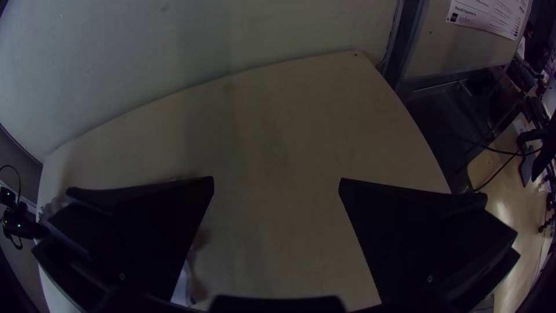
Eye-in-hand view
Of point [178, 116] and point [434, 90], the one sitting further away is point [434, 90].
The distance between the lens and point [188, 237] is 7.4 cm.
Measured from the camera, the farther of point [109, 148] and point [371, 264] is point [109, 148].
The range from the camera to point [258, 170] is 28.4 cm.
The real-world distance between point [109, 148] and point [371, 264] is approximately 50.7 cm.
Measured from the camera, point [303, 121] is 32.1 cm away.
